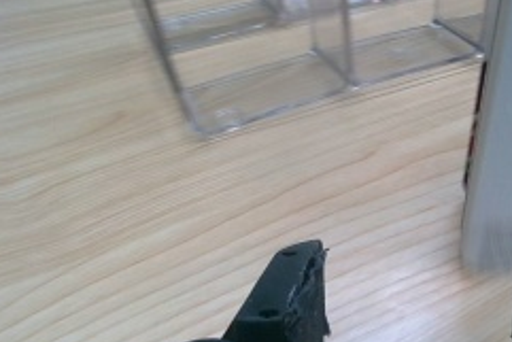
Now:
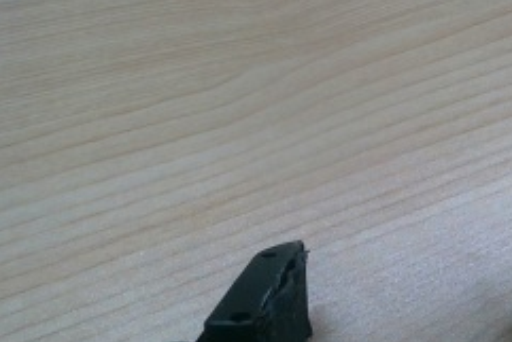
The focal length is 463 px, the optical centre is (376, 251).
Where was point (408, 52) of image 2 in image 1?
[158, 256]
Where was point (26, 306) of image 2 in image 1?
out of view
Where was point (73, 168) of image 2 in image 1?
out of view
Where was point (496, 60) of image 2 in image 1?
[239, 258]
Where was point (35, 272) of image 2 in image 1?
out of view
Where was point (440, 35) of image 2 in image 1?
[194, 234]
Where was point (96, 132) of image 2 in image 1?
out of view
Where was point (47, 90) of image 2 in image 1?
out of view
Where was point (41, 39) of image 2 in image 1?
out of view
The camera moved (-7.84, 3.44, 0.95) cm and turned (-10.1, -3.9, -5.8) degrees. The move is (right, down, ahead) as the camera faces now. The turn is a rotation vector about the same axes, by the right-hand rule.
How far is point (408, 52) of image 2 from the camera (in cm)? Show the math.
Same point in image 1: (158, 256)
Lens distortion: small
Corrected for the turn = (158, 256) rotated by (10.1, 3.9, 5.8) degrees = (197, 154)
Shift in x = 197 - 408 = -211 px
Pixels from centre = 197 - 376 = -179 px
Depth = (focal length * move right - pixels from centre * move ahead) / shift = (463 * (-7.84) - (-179) * 0.95) / (-211) = (-3629.92 - (-170.05)) / (-211) = -3459.87 / (-211) = 16.4 cm
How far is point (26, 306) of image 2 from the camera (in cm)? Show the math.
Same point in image 1: out of view, so can't triangulate
Estimated depth ~ 11.2 cm
